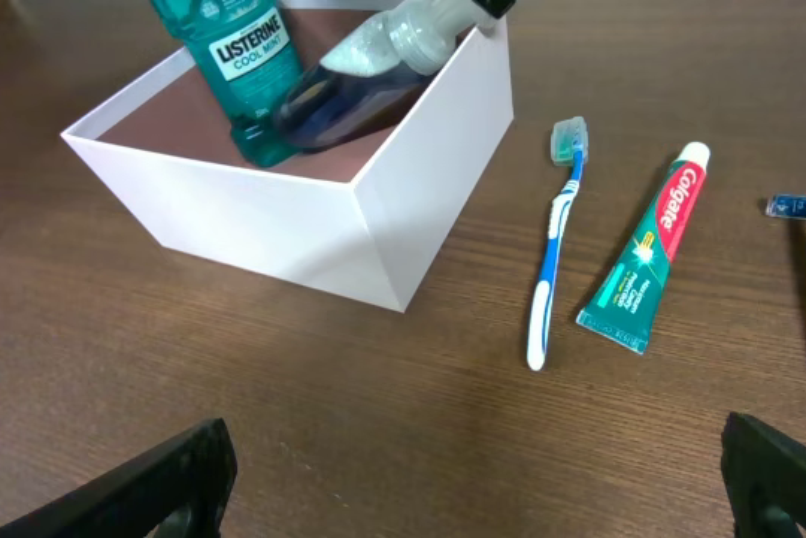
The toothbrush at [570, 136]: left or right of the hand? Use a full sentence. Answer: Horizontally, the toothbrush at [570, 136] is offset from the gripper to the right.
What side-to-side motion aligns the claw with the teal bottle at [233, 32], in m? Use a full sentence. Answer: Compared with the fingertips, the teal bottle at [233, 32] sits off to the side by 0.151 meters left.
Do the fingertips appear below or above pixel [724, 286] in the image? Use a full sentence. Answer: In the image, the fingertips are below pixel [724, 286].
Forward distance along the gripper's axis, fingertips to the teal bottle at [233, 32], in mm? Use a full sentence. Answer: To be level with the teal bottle at [233, 32], the gripper must still advance 271 millimeters.
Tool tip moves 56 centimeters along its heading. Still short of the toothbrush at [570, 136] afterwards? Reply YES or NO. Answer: NO
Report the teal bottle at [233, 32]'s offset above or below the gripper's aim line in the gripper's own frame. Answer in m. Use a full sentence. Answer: The TCP, moving up or down in gripper coordinates to center on the teal bottle at [233, 32], needs to go 0.080 meters up.
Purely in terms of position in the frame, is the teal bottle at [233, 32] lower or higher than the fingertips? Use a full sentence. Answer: In the frame, the teal bottle at [233, 32] appears higher than the fingertips.
